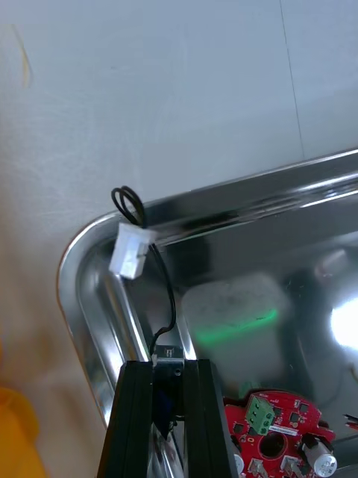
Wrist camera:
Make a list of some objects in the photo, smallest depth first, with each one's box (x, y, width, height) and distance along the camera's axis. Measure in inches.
silver metal tray: [57, 151, 301, 316]; 7.0 in
red circuit board: [225, 391, 110, 87]; 7.8 in

